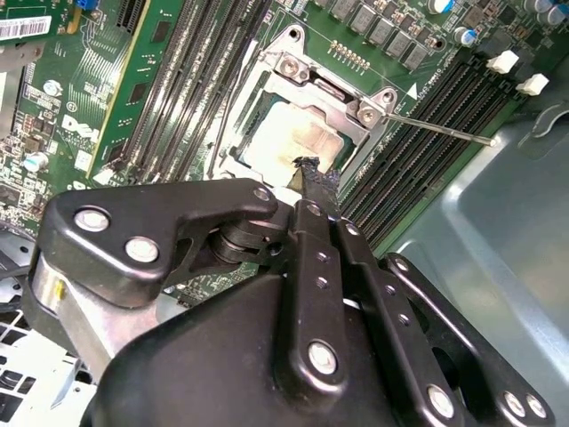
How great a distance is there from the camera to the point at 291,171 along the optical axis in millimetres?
192

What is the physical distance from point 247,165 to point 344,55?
74 millimetres

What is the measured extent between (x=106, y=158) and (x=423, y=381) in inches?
6.46

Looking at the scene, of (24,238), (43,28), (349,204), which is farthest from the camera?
(24,238)

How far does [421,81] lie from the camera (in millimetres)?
175

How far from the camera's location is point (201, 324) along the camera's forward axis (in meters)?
0.06

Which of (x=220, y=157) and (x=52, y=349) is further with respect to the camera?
(x=52, y=349)

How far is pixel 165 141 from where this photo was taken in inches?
7.41

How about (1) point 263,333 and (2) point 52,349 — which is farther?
(2) point 52,349

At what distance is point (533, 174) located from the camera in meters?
0.16

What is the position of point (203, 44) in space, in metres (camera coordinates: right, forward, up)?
(-0.037, 0.164, 0.078)

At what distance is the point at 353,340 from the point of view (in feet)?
0.26

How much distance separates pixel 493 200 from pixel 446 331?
0.10 meters

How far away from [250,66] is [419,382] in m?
0.15

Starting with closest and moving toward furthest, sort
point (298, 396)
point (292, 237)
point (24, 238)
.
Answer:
point (298, 396) < point (292, 237) < point (24, 238)

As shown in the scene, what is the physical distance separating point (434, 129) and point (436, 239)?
6.1cm

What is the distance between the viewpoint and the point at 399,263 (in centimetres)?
12.2

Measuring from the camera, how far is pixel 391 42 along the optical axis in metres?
0.16

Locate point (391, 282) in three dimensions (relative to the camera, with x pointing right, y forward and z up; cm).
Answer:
(3.1, 10.0, -2.0)

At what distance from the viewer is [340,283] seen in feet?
0.28

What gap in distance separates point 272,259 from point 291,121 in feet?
0.29

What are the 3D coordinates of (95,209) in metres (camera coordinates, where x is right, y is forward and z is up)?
(-0.038, 0.072, 0.000)

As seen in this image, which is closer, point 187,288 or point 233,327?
point 233,327
